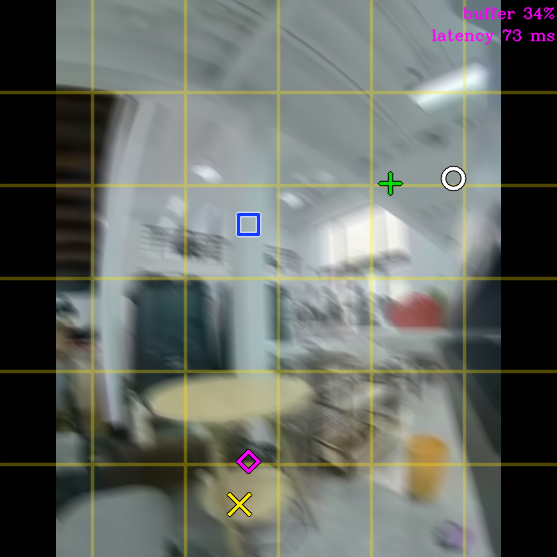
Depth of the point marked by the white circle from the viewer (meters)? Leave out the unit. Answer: 2.54
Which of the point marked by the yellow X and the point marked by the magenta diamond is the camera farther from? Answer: point marked by the magenta diamond
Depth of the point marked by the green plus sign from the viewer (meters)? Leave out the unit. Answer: 2.82
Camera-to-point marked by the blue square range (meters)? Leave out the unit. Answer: 1.63
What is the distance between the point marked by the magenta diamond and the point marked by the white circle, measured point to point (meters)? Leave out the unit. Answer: 3.64
